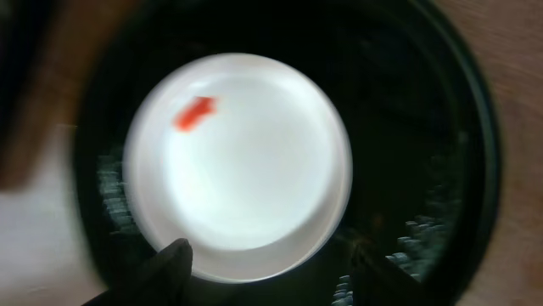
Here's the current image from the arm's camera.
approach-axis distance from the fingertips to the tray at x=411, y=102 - 0.146 metres
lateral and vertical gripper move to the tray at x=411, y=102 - right 0.114 metres, then up 0.016 metres
